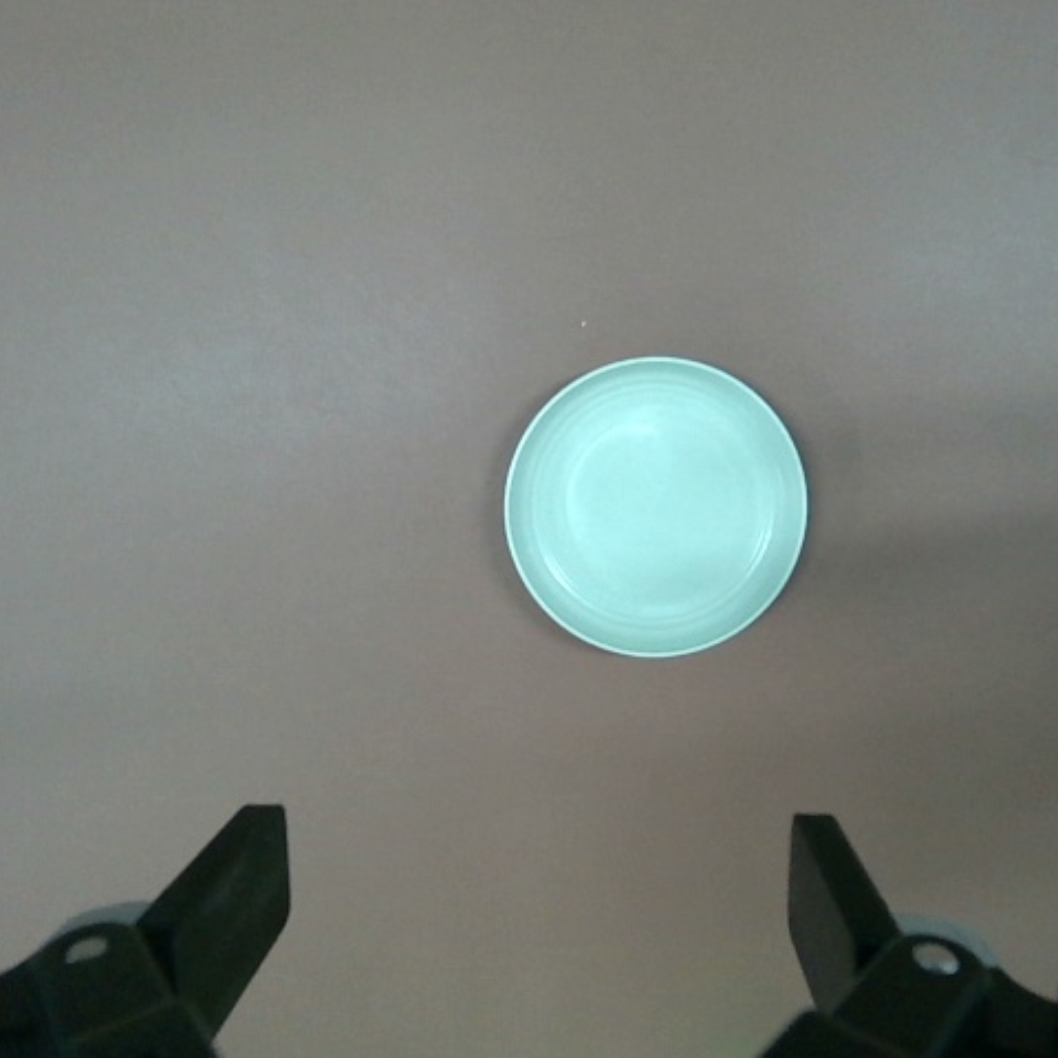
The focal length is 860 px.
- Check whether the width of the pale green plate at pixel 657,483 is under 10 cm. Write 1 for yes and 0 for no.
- 0
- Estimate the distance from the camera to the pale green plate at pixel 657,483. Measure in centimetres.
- The pale green plate at pixel 657,483 appears at a camera distance of 53 cm.
